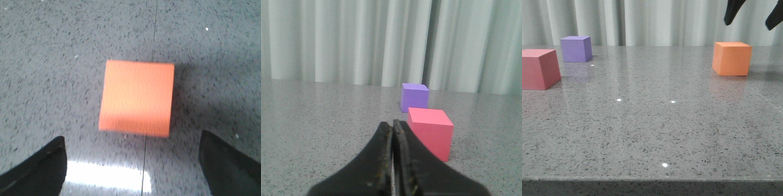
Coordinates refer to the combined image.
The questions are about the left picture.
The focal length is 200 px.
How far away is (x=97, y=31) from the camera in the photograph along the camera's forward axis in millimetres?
255

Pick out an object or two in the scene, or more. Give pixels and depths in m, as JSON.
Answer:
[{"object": "orange cube", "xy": [137, 98], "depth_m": 0.172}]

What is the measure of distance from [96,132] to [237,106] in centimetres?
15.8

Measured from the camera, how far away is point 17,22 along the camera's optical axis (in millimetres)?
273

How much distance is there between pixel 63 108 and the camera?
0.799 feet

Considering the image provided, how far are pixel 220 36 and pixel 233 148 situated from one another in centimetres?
17.8

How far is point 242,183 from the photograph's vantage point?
0.07 metres

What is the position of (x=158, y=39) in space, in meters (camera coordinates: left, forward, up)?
(-0.035, 0.243, 0.065)

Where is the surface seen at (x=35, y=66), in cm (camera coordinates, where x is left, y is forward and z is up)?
(12.0, 25.8, 3.5)

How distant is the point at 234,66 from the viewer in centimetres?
22.6

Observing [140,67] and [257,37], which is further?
[257,37]

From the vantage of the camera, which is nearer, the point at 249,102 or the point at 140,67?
the point at 140,67

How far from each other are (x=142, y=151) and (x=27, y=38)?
207 millimetres

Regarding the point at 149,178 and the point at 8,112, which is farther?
the point at 8,112

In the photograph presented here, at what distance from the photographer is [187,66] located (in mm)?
233

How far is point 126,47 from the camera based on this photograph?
247mm

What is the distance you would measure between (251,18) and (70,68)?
0.22 metres

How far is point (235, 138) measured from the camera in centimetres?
21.3
